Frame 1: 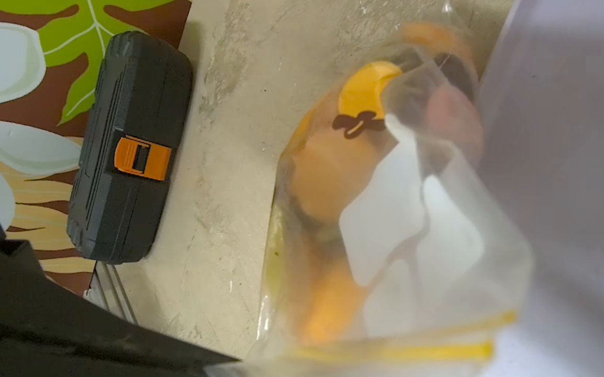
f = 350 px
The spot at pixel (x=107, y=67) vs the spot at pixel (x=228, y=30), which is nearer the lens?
The spot at pixel (x=228, y=30)

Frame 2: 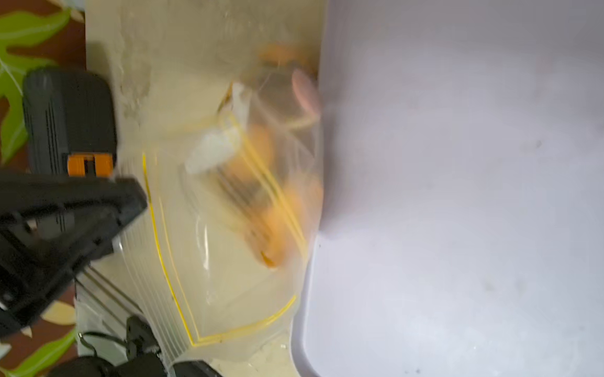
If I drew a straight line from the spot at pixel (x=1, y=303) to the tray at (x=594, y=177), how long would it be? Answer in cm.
About 29.4 cm

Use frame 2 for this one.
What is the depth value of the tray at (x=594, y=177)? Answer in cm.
About 17.7 cm

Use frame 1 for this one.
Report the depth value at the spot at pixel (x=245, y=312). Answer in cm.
About 28.4 cm

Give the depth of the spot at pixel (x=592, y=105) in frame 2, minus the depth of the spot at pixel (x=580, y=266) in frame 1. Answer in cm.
4.9 cm

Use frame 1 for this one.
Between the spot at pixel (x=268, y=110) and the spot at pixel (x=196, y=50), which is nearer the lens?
The spot at pixel (x=268, y=110)

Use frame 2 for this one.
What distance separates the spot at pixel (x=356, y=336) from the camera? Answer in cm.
About 28.2 cm

